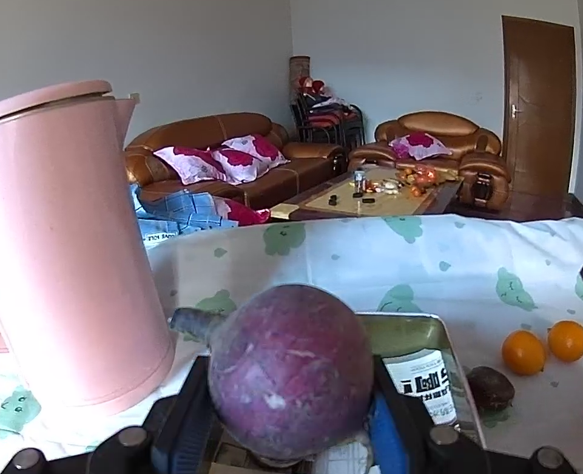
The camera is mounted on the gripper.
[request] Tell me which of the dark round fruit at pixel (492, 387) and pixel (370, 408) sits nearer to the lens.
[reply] It looks like pixel (370, 408) is nearer.
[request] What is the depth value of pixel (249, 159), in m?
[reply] Estimated at 2.785 m.
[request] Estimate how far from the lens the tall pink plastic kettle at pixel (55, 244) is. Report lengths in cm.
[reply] I'd estimate 19.4 cm.
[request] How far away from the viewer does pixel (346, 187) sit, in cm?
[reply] Approximately 207.6 cm.
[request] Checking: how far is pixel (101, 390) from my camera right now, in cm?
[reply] The depth is 22.4 cm.
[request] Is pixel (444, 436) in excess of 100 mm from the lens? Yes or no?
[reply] No
